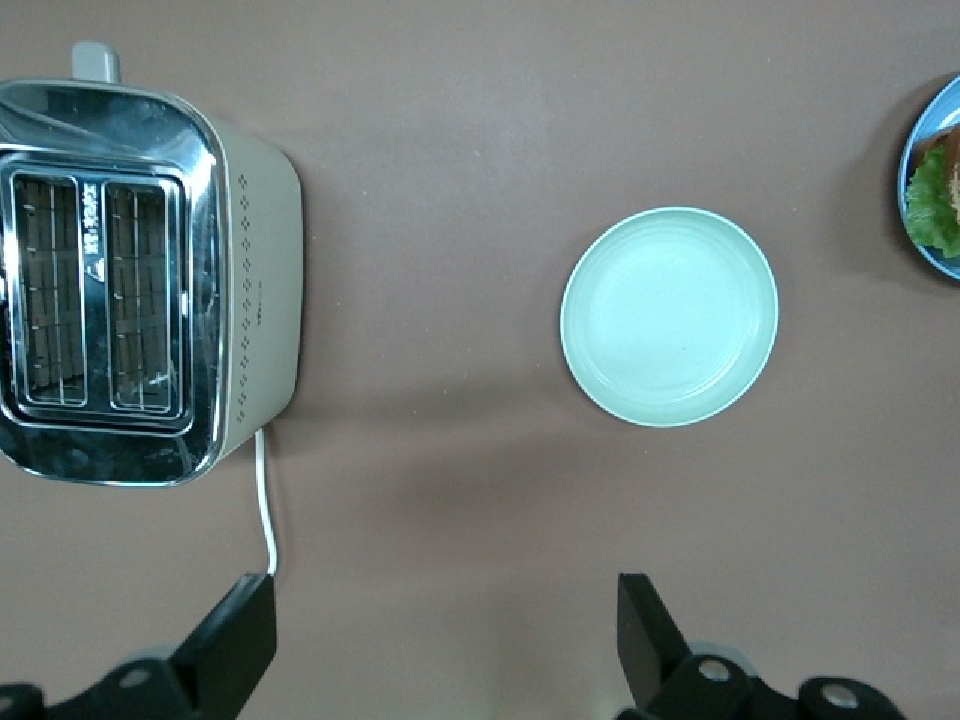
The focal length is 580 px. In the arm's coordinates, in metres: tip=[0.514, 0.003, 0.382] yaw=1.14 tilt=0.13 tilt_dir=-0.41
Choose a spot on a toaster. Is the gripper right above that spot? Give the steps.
Toaster: pixel (152, 288)
Going straight down, the gripper lands at: (472, 342)
Error right in the picture ≈ -0.199 m
Error up in the picture ≈ 0.068 m
Picture right, in the arm's axes = (cos(yaw), sin(yaw)) = (cos(1.14), sin(1.14)) = (0.418, 0.909)
Picture up, in the arm's axes = (-sin(yaw), cos(yaw)) = (-0.909, 0.418)
Move = error right · picture right + error up · picture up = -0.199 · (0.418, 0.909) + 0.068 · (-0.909, 0.418) = (-0.145, -0.152) m
New position = tip + move = (0.514, 0.003) + (-0.145, -0.152) = (0.369, -0.149) m
Distance to move = √((-0.145)² + (-0.152)²) = 0.210 m
Lined up (within 0.02 m)? 0.210 ≥ 0.02, so no
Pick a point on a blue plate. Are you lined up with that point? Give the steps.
Blue plate: pixel (671, 306)
Going straight down, the gripper lands at: (472, 342)
Error right in the picture ≈ 0.184 m
Error up in the picture ≈ 0.030 m
Picture right, in the arm's axes = (cos(yaw), sin(yaw)) = (cos(1.14), sin(1.14)) = (0.418, 0.909)
Picture up, in the arm's axes = (-sin(yaw), cos(yaw)) = (-0.909, 0.418)
Move = error right · picture right + error up · picture up = 0.184 · (0.418, 0.909) + 0.030 · (-0.909, 0.418) = (0.050, 0.180) m
New position = tip + move = (0.514, 0.003) + (0.050, 0.180) = (0.564, 0.183) m
Distance to move = √(0.050² + 0.180²) = 0.187 m
Lined up (within 0.02 m)? 0.187 ≥ 0.02, so no
